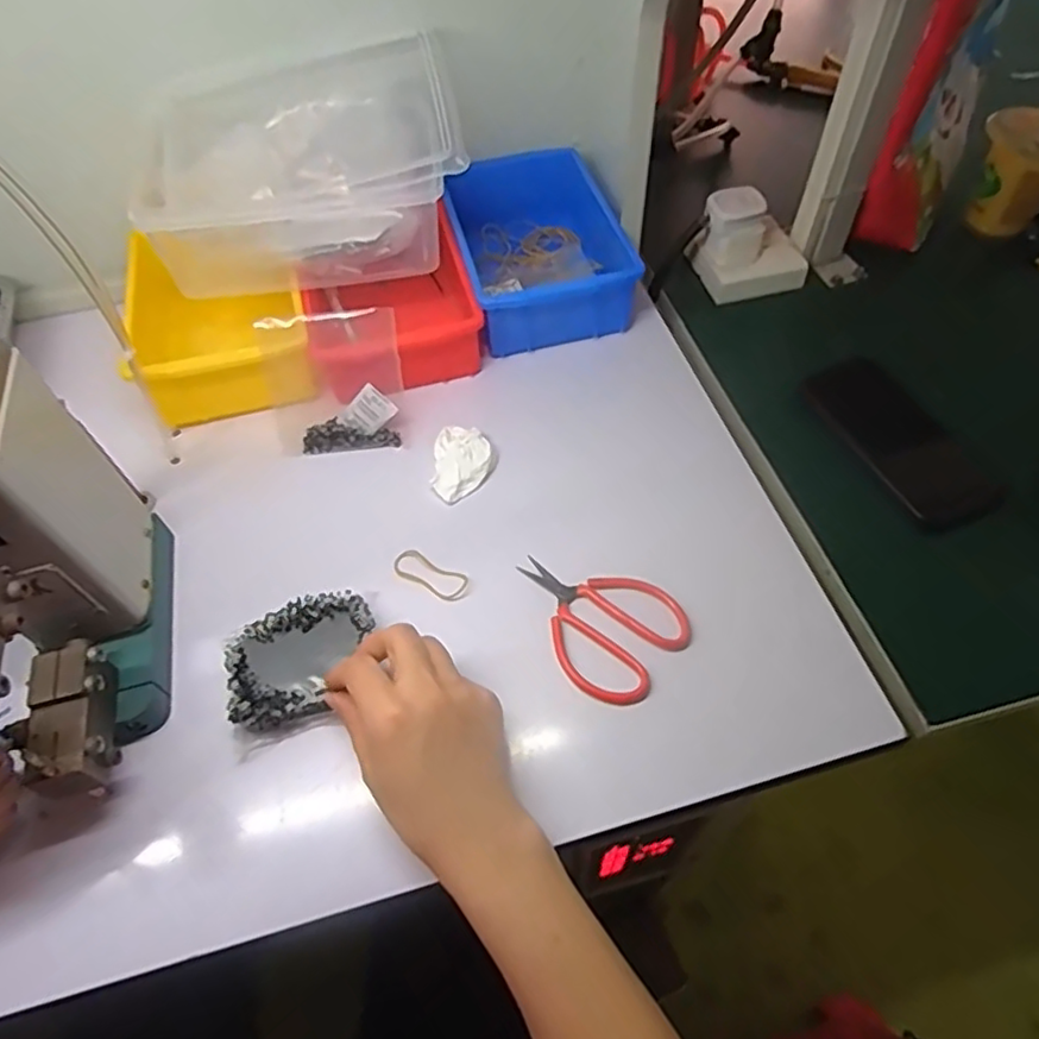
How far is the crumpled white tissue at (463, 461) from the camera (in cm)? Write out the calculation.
Opposite edges: (452, 426), (452, 505)
Actual size across the view ~ 5.8 cm
Size in pixels = 505 - 426 = 79 px
Focal length ~ 720 px
Distance from the camera = focal length * actual size / size in pixels = 720 * 5.8 / 79 = 52.9 cm
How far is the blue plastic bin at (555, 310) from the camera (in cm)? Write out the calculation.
Opposite edges: (518, 153), (576, 341)
Actual size across the view ~ 17.1 cm
Size in pixels = sqrt((576 - 518)**2 + (341 - 153)**2) = 197 px
Distance from the camera = focal length * actual size / size in pixels = 720 * 17.1 / 197 = 62.5 cm
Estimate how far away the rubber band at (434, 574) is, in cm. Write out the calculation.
Opposite edges: (395, 557), (466, 593)
Actual size across the view ~ 5.4 cm
Size in pixels = sqrt((466 - 395)**2 + (593 - 557)**2) = 80 px
Distance from the camera = focal length * actual size / size in pixels = 720 * 5.4 / 80 = 48.6 cm
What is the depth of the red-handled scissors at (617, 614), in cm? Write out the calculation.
Opposite edges: (518, 569), (690, 642)
Actual size across the view ~ 11.8 cm
Size in pixels = sqrt((690 - 518)**2 + (642 - 569)**2) = 187 px
Distance from the camera = focal length * actual size / size in pixels = 720 * 11.8 / 187 = 45.4 cm
